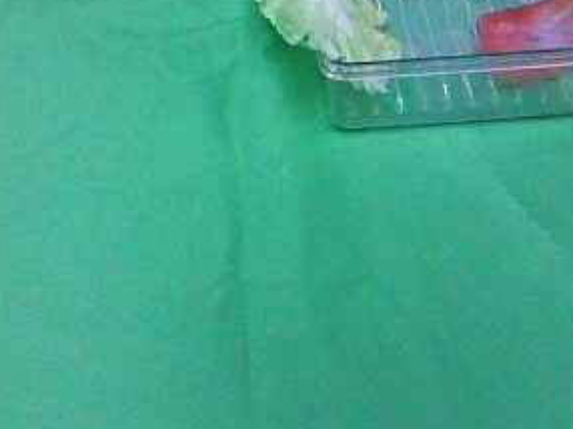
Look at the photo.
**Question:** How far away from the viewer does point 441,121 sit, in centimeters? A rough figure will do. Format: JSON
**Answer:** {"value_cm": 45}

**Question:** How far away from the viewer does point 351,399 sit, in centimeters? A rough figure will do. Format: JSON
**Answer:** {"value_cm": 38}

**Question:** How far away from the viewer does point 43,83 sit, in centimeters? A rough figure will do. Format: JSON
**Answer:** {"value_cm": 46}

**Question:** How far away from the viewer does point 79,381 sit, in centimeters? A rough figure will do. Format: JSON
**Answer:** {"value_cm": 38}

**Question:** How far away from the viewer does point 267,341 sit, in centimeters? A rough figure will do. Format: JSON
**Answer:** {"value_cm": 39}

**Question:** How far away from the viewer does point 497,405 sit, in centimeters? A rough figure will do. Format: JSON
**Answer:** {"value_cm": 38}

